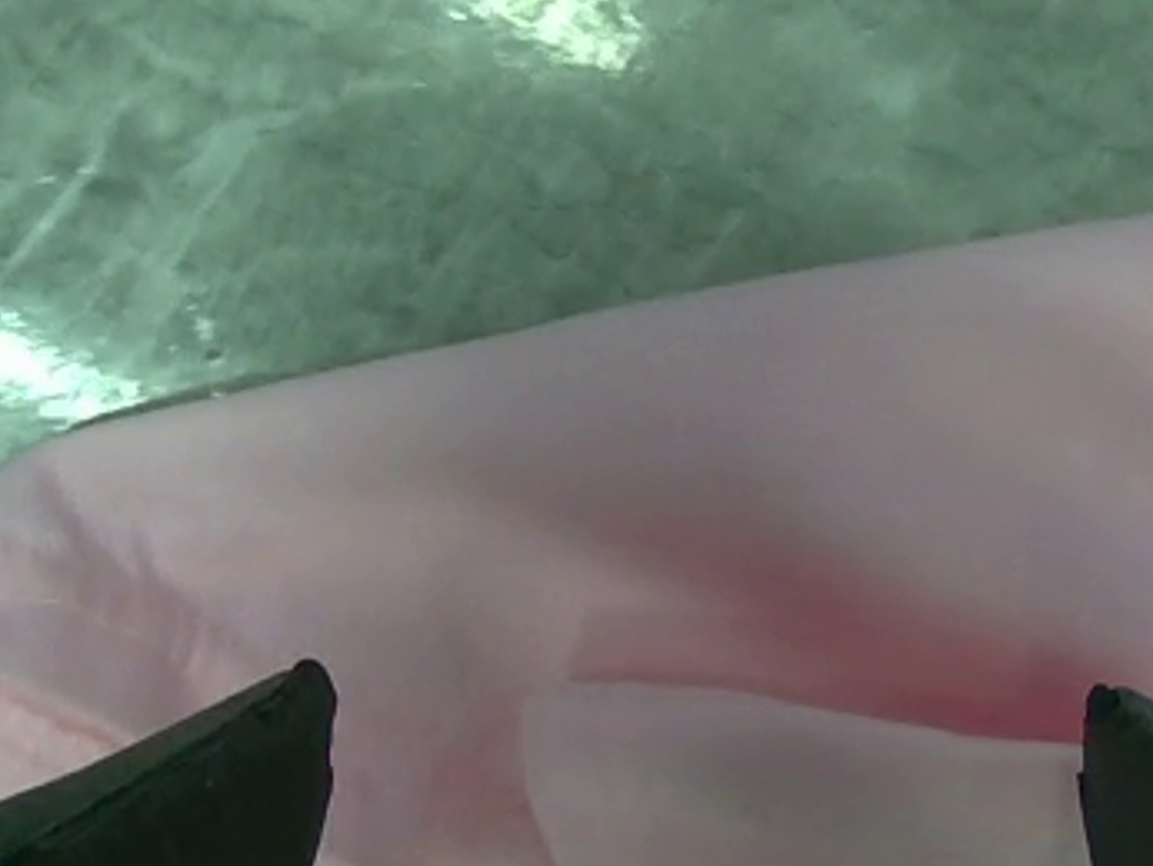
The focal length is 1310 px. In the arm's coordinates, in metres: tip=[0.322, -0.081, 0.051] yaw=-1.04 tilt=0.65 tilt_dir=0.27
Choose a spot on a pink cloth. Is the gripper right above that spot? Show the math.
Pink cloth: pixel (718, 604)
Going straight down, the gripper lands at: (663, 608)
Offset right in the picture ≈ 0.008 m
Offset up in the picture ≈ 0.000 m
Picture right, in the arm's axes = (cos(yaw), sin(yaw)) = (cos(-1.04), sin(-1.04)) = (0.506, -0.862)
Picture up, in the arm's axes = (-sin(yaw), cos(yaw)) = (0.862, 0.506)
Move = offset right × picture right + offset up × picture up = 0.008 × (0.506, -0.862) + 0.000 × (0.862, 0.506) = (0.004, -0.007) m
Target = tip + move = (0.322, -0.081) + (0.004, -0.007) = (0.326, -0.088) m
Length of the move = √(0.004² + (-0.007)²) = 0.008 m
Lined up (within 0.02 m)? 0.008 < 0.02, so yes
